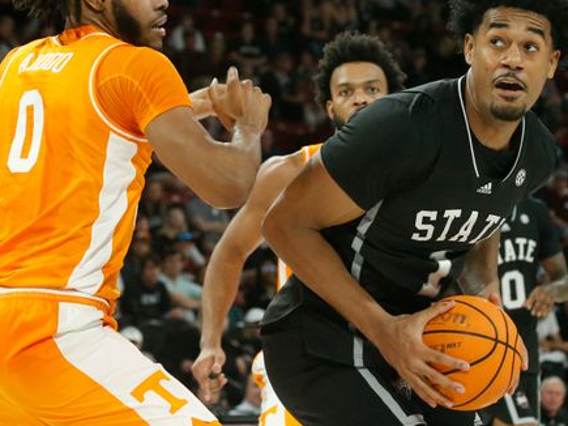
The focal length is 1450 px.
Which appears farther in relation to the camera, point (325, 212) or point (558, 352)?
point (558, 352)

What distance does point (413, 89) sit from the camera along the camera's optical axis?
14.3ft

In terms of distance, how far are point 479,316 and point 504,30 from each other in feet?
2.86

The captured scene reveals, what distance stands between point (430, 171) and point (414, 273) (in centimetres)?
39

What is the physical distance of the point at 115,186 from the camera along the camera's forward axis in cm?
393

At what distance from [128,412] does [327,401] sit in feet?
2.48

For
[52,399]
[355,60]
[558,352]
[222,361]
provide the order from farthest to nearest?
1. [558,352]
2. [355,60]
3. [222,361]
4. [52,399]

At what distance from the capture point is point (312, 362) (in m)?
4.40

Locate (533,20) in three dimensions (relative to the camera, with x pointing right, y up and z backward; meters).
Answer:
(0.75, 0.58, -4.34)

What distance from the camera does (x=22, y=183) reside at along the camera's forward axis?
3.90m

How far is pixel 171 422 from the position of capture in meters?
3.78

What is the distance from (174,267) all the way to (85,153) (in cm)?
928

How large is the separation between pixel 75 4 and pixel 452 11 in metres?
1.20

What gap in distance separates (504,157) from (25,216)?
1.43 meters

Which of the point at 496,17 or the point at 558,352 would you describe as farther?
the point at 558,352

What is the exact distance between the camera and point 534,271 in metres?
8.05

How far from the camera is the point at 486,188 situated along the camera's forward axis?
424 centimetres

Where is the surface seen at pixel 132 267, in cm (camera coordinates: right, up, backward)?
(-136, -48, -1296)

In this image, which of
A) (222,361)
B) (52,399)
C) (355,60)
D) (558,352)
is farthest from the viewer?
(558,352)

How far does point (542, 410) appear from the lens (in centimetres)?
1208

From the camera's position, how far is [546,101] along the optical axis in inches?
767

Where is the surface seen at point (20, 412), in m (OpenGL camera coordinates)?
(-0.71, -0.54, -3.90)

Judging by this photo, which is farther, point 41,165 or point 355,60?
point 355,60
